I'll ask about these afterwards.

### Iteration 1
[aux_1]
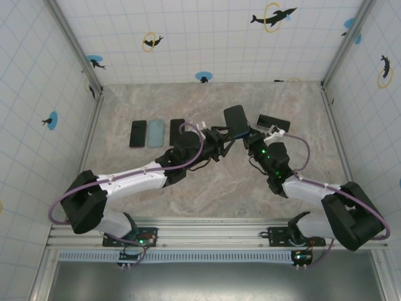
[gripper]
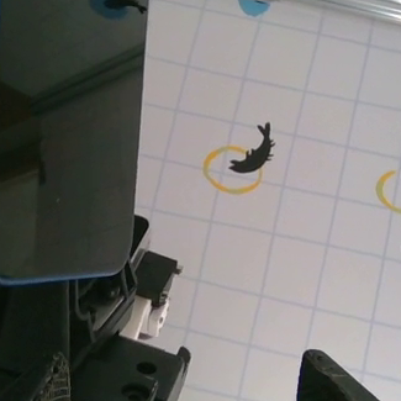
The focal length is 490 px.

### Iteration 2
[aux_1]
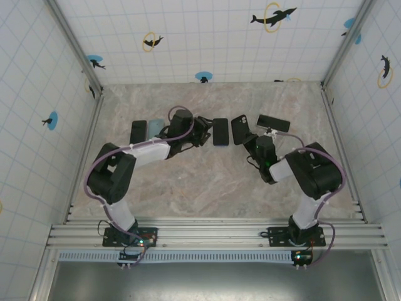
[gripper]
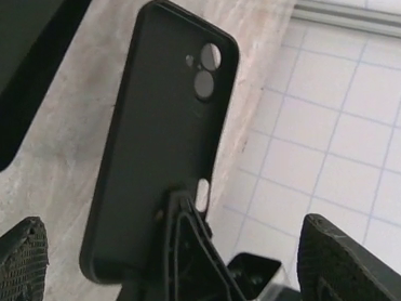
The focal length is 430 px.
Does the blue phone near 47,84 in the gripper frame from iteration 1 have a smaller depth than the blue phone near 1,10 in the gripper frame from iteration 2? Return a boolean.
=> true
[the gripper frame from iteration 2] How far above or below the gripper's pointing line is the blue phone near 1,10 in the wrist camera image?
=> up: 2.2cm
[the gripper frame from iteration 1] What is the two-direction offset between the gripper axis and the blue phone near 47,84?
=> left: 3.0cm / up: 4.9cm
